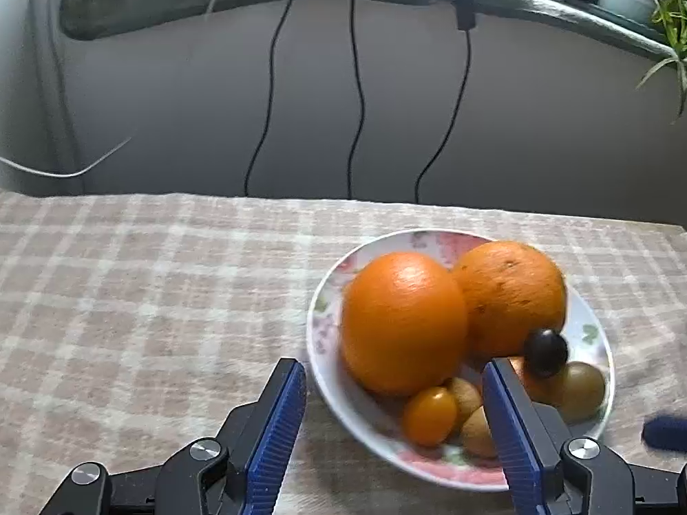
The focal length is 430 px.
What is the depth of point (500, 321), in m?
0.216
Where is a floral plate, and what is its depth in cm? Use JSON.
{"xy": [370, 424], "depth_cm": 18.3}
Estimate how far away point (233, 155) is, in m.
0.451
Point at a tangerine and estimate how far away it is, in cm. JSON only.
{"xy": [404, 312], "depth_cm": 18.6}
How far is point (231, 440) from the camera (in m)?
0.081
